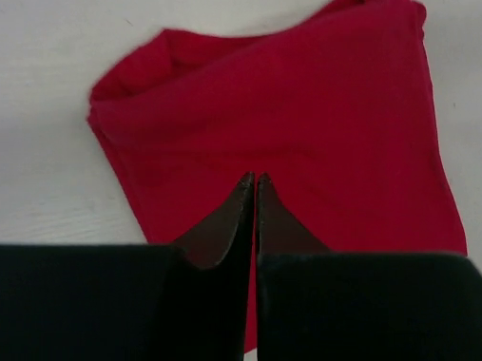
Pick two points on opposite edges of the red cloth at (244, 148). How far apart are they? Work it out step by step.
True size ≈ 24.6 cm
Opposite edges: (115, 171), (434, 116)
Apparent size = √((434 - 115)² + (171 - 116)²) = 324 px
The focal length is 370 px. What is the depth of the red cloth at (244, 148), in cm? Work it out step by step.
Distance = focal length × true size / apparent size = 370 × 24.6 / 324 = 28.1 cm
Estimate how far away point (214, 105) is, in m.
0.243
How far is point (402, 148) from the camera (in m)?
0.297
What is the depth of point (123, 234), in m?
0.250
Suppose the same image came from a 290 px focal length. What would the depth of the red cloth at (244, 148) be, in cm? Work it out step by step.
Distance = focal length × true size / apparent size = 290 × 24.6 / 324 = 22.0 cm
